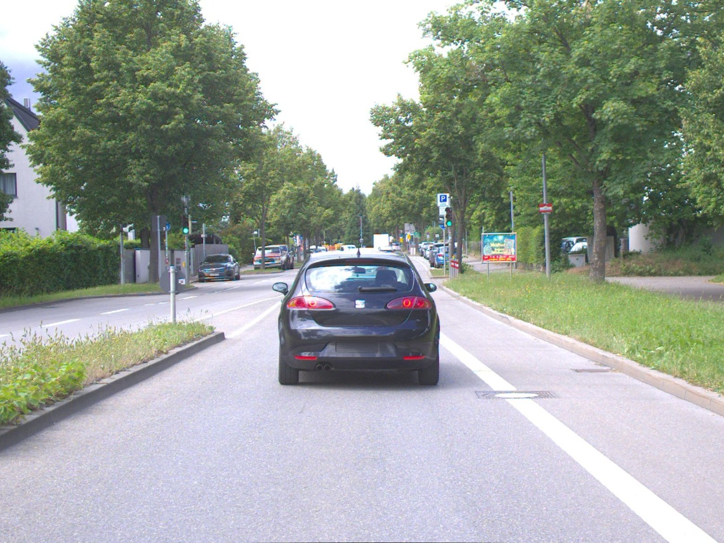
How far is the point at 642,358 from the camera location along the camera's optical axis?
61.8 ft

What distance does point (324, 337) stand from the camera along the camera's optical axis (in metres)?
15.5

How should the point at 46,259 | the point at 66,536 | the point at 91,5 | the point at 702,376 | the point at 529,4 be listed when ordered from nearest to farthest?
the point at 66,536, the point at 702,376, the point at 529,4, the point at 91,5, the point at 46,259

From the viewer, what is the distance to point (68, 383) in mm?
13413

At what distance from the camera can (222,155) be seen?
5766cm

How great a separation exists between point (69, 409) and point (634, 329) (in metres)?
12.1

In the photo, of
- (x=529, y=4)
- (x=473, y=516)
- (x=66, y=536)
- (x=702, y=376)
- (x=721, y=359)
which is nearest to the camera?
(x=66, y=536)

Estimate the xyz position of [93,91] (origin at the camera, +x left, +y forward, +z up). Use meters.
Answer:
(10.09, 58.25, 6.73)

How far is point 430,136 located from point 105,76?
19.1 meters

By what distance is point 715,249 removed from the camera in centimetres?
6423

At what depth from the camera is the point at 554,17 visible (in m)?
43.1

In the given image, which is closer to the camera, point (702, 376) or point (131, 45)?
point (702, 376)

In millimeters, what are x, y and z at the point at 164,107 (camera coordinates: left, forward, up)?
(7115, 55914, 5895)

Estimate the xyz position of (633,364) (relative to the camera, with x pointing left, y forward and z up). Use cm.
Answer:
(-327, 1865, -111)

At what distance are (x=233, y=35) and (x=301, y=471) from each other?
174ft

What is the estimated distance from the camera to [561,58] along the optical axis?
136 feet

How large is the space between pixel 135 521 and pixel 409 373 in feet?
23.9

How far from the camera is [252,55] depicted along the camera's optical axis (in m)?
60.9

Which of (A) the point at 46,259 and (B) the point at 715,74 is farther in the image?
(A) the point at 46,259

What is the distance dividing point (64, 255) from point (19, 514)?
193 feet

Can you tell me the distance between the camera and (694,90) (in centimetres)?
4229

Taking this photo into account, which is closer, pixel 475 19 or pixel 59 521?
pixel 59 521

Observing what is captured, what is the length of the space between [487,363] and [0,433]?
32.4 feet
